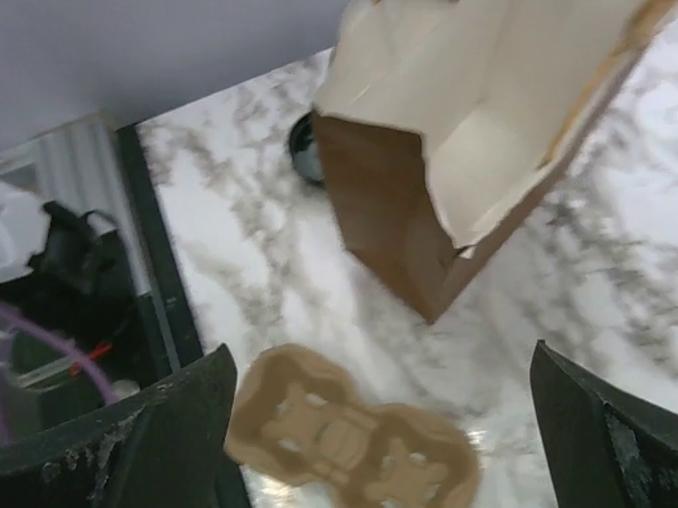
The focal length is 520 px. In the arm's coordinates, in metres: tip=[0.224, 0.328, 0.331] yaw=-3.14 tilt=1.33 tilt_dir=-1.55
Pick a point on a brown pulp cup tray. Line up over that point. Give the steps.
Brown pulp cup tray: pixel (396, 468)
Where the gripper would land: (422, 489)
Error right in the image ≈ -0.021 m
Error up in the image ≈ 0.017 m
Image right, in the arm's axes = (cos(yaw), sin(yaw)) = (cos(-3.14), sin(-3.14)) = (-1.000, -0.002)
Image up, in the arm's axes = (-sin(yaw), cos(yaw)) = (0.002, -1.000)
Move = error right * image right + error up * image up = -0.021 * (-1.000, -0.002) + 0.017 * (0.002, -1.000) = (0.021, -0.017) m
Goal = tip + move = (0.224, 0.328) + (0.021, -0.017) = (0.245, 0.311) m
Length of the move = sqrt(0.021^2 + (-0.017)^2) = 0.027 m
Lined up before moving (within 0.02 m)? 0.027 >= 0.02, so no
